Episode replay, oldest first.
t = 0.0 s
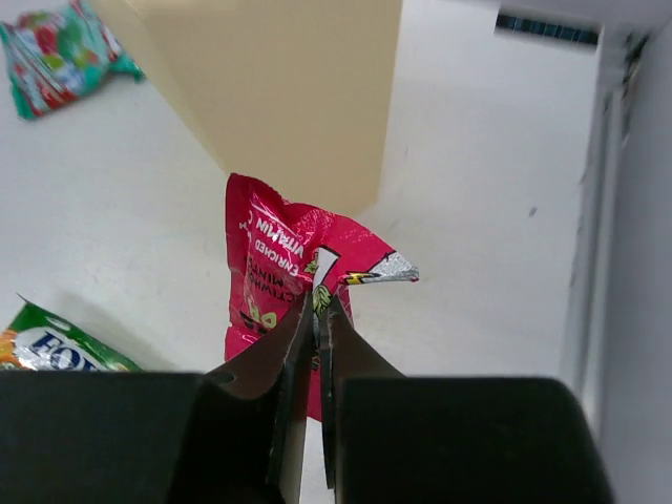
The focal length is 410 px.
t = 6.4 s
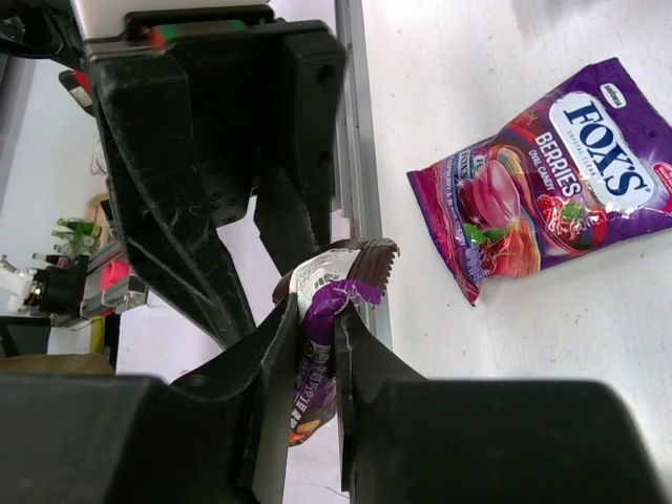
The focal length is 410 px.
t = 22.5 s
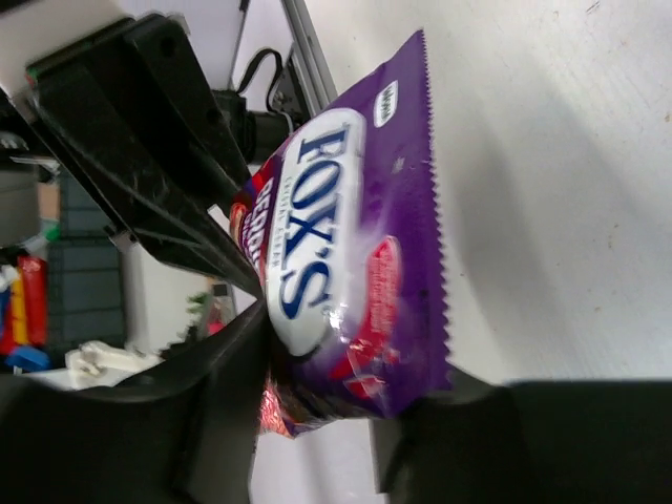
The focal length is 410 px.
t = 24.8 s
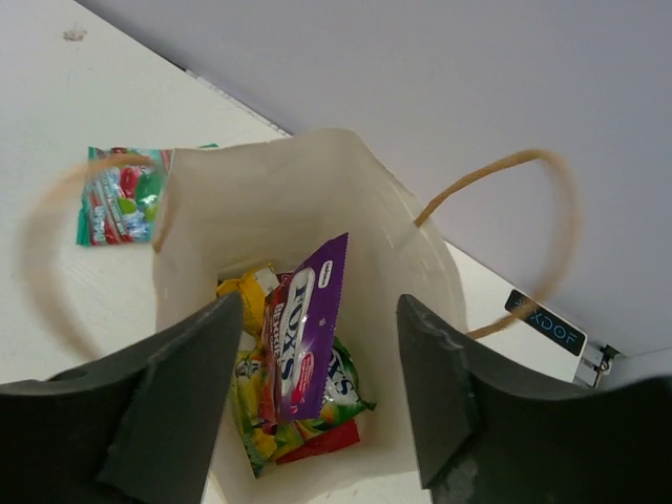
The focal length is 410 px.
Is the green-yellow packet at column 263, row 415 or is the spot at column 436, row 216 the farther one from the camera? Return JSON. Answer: {"answer": "spot at column 436, row 216"}
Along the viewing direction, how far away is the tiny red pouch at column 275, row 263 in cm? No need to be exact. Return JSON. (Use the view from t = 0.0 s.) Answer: {"answer_cm": 14}
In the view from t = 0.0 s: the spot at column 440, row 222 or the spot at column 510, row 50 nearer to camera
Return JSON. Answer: {"answer": "spot at column 440, row 222"}
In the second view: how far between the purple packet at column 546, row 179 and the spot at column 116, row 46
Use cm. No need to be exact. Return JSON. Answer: {"answer_cm": 26}
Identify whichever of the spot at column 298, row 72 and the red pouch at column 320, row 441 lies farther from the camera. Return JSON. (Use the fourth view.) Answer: {"answer": "spot at column 298, row 72"}
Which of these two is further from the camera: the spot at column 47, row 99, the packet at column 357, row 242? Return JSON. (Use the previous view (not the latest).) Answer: {"answer": "spot at column 47, row 99"}
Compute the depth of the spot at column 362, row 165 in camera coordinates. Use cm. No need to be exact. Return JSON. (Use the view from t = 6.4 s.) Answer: {"answer_cm": 46}
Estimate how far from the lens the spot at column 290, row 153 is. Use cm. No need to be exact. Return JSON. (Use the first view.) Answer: {"answer_cm": 24}
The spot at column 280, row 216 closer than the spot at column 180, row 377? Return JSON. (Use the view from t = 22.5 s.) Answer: {"answer": false}
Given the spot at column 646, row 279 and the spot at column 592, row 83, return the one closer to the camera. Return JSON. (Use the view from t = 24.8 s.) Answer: {"answer": "spot at column 592, row 83"}
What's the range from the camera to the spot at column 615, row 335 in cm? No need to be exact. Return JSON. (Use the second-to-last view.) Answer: {"answer_cm": 19}
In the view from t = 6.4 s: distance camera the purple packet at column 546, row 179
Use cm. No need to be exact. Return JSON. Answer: {"answer_cm": 28}
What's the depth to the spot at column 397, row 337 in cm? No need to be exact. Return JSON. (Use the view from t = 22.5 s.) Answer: {"answer_cm": 8}
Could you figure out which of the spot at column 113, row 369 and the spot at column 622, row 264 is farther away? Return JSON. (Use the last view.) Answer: {"answer": "spot at column 622, row 264"}
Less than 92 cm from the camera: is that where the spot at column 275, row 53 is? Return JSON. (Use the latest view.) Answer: {"answer": true}
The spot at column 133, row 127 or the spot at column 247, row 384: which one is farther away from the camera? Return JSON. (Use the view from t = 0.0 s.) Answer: {"answer": "spot at column 133, row 127"}
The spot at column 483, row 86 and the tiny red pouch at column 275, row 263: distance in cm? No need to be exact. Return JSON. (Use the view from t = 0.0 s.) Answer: {"answer_cm": 38}
